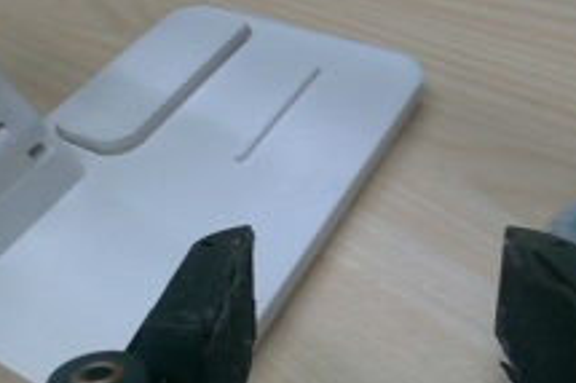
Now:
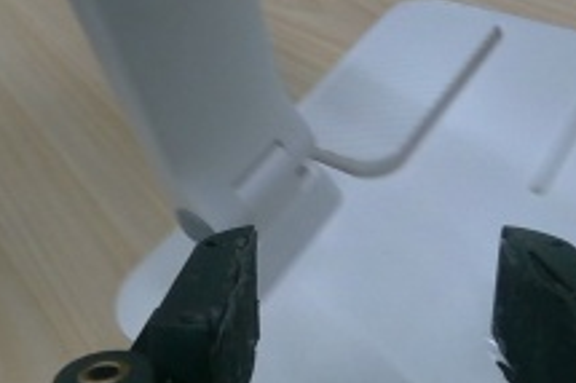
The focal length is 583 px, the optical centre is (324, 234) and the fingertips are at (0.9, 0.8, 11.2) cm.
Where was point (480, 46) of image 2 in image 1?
[229, 44]
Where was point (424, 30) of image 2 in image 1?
[188, 33]
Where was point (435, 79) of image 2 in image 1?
[182, 72]
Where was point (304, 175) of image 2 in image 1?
[38, 152]
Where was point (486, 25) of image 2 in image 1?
[238, 25]
